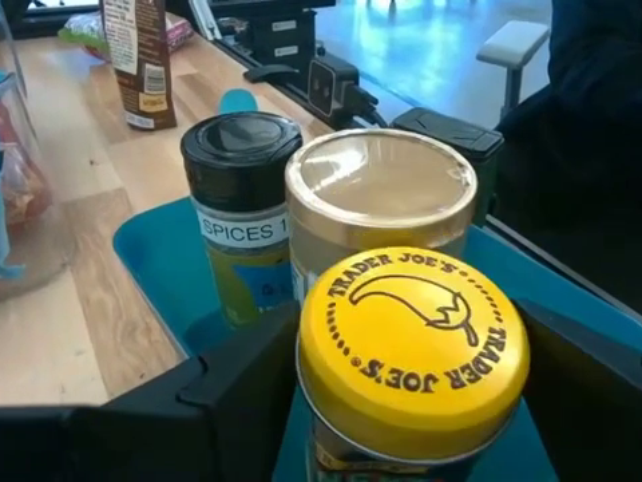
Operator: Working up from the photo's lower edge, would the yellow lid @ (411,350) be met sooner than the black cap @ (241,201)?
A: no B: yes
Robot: B
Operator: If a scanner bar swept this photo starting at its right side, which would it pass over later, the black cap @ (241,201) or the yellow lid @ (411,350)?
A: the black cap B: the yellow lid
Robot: A
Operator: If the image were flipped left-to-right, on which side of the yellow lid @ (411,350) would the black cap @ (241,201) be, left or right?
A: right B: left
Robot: A
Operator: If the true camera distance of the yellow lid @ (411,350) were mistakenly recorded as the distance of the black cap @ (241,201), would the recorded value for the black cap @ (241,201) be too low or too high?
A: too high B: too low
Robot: B
